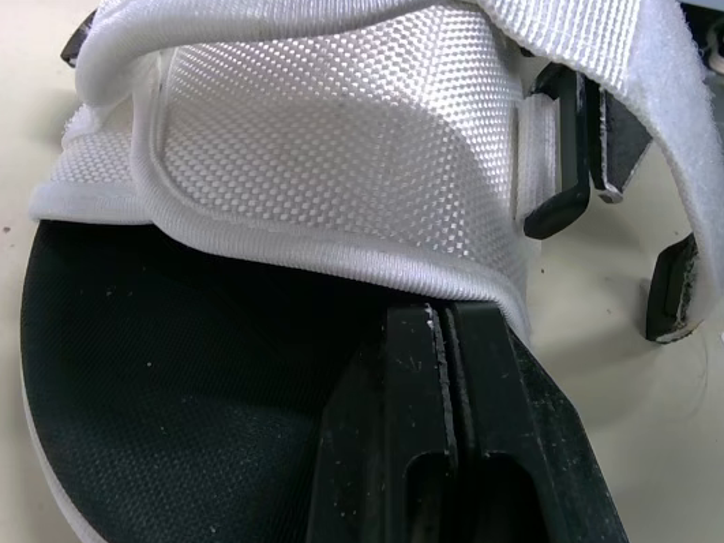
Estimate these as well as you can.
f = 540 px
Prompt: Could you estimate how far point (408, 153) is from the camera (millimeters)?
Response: 87 millimeters

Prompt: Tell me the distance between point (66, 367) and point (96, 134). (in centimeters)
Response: 4.8 centimeters

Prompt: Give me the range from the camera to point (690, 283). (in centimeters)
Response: 11.9 centimeters

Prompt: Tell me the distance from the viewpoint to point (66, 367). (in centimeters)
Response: 9.9 centimeters

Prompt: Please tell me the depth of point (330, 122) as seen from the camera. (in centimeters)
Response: 8.8 centimeters

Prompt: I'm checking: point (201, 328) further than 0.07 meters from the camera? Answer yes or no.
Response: yes

